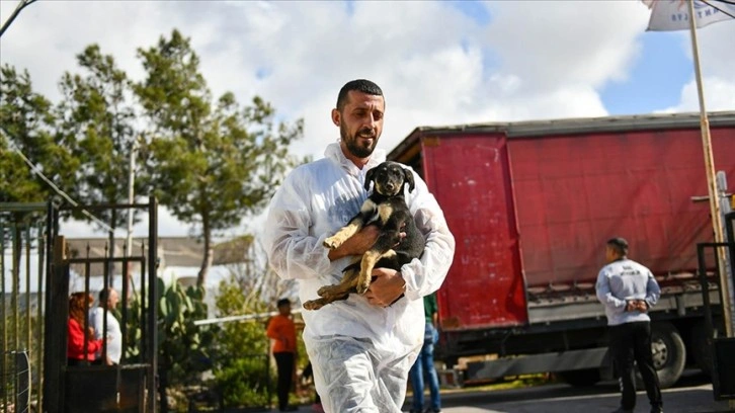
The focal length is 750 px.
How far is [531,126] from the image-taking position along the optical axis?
10188 millimetres

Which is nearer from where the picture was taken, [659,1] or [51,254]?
[51,254]

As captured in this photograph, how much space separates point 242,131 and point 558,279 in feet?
43.7

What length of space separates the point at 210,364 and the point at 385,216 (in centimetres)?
898

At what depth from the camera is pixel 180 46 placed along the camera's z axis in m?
21.3

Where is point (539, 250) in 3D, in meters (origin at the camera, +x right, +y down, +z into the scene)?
(2.27, 0.58, 10.00)

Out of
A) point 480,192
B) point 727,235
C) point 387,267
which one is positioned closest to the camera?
point 387,267

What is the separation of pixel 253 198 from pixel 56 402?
15677 mm

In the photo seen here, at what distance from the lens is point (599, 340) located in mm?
10375

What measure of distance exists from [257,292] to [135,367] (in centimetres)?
1356

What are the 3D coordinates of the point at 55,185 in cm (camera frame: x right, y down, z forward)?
(-795, -53, 1920)

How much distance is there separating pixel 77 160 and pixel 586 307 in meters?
14.1

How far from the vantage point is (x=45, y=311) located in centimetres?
656

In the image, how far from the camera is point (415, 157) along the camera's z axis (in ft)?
33.9

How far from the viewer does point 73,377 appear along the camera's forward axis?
6367 millimetres

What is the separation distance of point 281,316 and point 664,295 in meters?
5.41

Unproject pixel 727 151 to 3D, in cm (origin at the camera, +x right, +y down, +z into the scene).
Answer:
(508, -78, 1064)

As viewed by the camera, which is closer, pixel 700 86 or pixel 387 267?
pixel 387 267

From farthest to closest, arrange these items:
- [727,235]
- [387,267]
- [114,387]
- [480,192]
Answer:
[480,192], [727,235], [114,387], [387,267]

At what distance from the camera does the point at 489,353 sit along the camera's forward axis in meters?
10.1

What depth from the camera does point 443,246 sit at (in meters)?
3.03

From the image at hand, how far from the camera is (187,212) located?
2141 cm

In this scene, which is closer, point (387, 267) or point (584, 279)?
point (387, 267)
